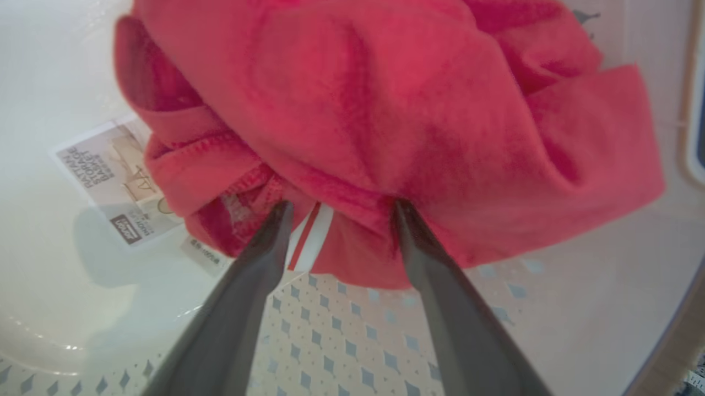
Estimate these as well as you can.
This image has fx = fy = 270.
> Find a printed label. Give the pixel, then the depth in centimetres.
(110, 170), 13.7 cm
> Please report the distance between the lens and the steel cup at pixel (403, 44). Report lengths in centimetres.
No steel cup in view, so I can't say.
